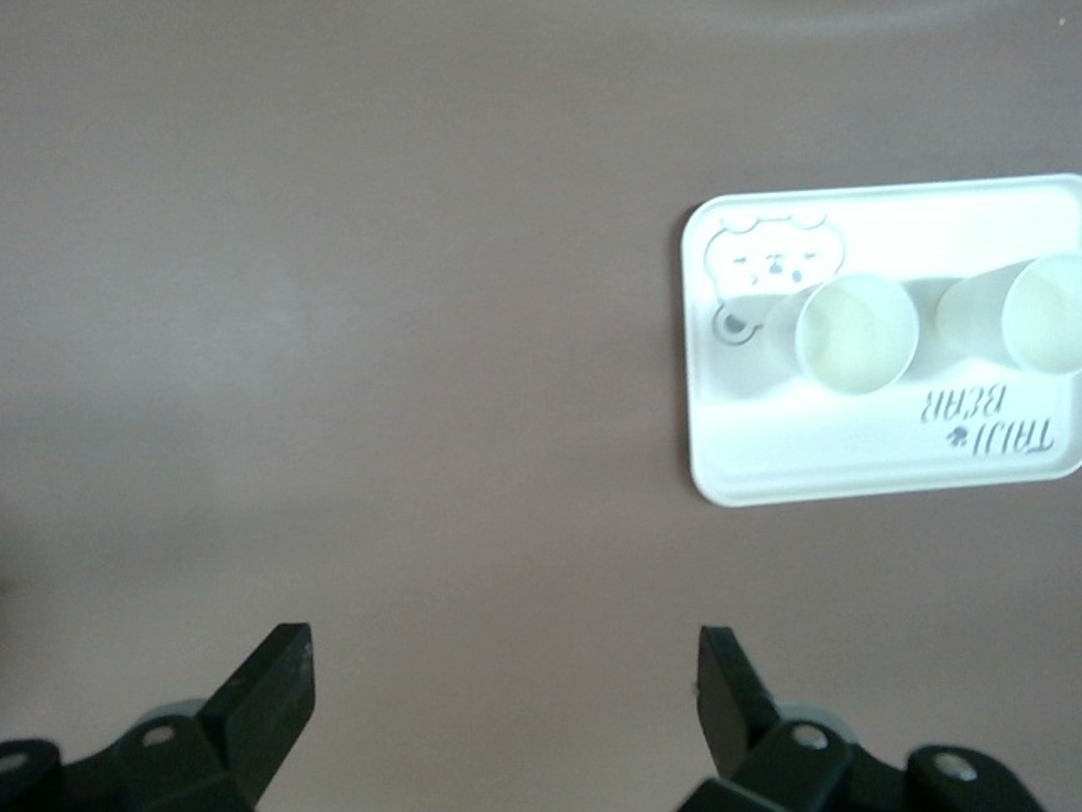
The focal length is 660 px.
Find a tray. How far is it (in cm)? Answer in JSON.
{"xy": [726, 457], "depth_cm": 48.4}
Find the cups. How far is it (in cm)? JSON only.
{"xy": [859, 334], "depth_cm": 46.7}
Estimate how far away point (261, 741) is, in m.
0.124
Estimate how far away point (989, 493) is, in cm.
49.9
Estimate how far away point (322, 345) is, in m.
0.465
